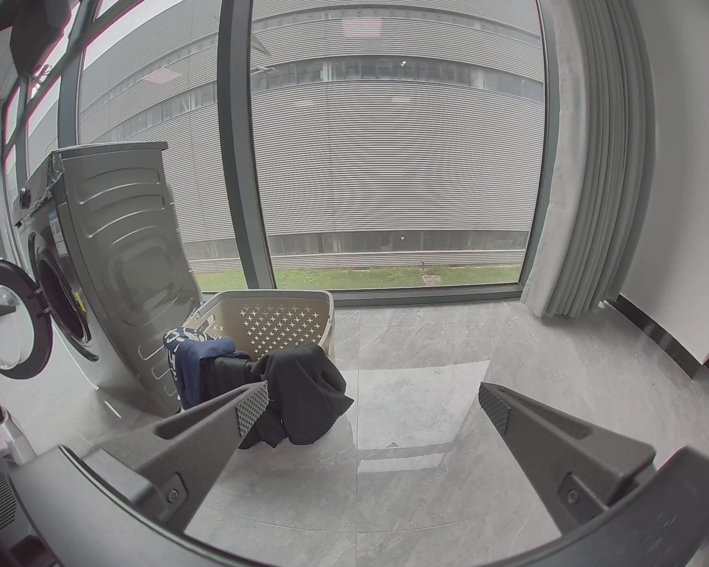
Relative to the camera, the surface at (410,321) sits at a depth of 105.7 centimetres.
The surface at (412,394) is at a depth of 71.4 centimetres.
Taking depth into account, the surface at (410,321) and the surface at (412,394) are 40.1 centimetres apart.
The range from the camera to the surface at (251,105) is 77.5 centimetres.
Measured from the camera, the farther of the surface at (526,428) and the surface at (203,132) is the surface at (203,132).
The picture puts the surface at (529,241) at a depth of 103.3 centimetres.
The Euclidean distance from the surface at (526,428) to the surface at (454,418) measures 71.0 centimetres.
